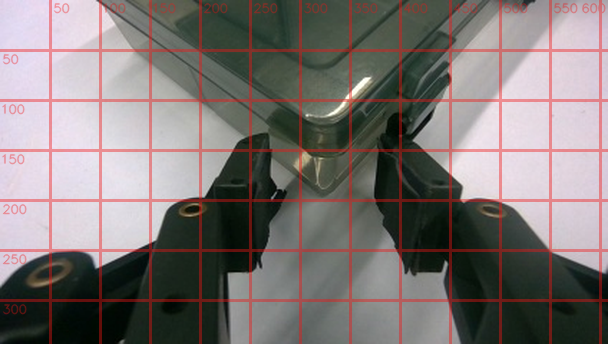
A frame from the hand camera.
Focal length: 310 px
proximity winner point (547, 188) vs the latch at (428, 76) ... The latch at (428, 76).
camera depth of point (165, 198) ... 5 in.
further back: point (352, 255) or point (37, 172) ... Point (37, 172).
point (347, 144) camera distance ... 3 in.
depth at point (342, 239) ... 4 in.
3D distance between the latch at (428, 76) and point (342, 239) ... 2 in.
